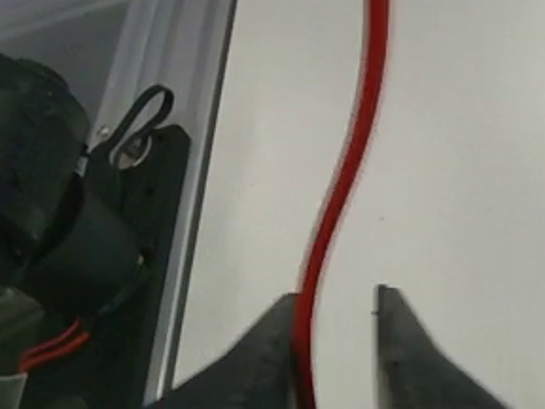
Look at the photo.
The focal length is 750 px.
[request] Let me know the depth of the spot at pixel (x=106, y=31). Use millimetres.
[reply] 595 millimetres.
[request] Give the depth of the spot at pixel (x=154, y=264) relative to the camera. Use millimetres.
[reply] 408 millimetres.
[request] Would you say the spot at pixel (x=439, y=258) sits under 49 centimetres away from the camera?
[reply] Yes.
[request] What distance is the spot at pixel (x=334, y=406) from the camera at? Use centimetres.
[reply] 32.7 centimetres.
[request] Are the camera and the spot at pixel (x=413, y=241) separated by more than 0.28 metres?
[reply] Yes.
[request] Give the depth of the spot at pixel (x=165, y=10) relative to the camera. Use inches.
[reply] 22.1 inches.
